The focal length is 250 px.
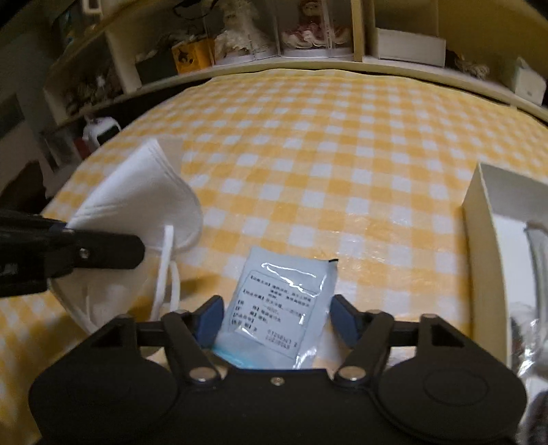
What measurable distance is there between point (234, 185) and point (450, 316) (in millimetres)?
216

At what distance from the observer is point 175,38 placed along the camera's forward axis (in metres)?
0.54

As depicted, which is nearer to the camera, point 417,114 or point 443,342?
point 443,342

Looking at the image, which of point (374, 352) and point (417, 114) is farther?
point (417, 114)

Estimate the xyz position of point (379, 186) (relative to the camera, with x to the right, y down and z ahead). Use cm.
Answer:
(9.2, -4.7, 21.9)

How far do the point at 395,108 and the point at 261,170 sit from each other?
0.23 m

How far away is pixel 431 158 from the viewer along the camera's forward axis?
236mm

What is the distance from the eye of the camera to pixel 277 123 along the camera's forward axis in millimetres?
303

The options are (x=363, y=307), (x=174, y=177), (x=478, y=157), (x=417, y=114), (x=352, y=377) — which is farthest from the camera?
(x=417, y=114)

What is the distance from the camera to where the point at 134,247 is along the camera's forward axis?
12.1 centimetres

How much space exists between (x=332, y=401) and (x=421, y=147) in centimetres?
28.8

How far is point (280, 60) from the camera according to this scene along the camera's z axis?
475 millimetres

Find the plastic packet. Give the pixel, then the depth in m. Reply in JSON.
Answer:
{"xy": [277, 308], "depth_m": 0.150}

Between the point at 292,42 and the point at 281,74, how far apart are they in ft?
0.45

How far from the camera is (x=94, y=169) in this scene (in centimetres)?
29.5

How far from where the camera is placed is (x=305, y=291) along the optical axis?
5.92 inches

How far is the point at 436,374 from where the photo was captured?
4.8 cm

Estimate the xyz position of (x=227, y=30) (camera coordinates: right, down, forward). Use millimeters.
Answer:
(-134, -527, 478)
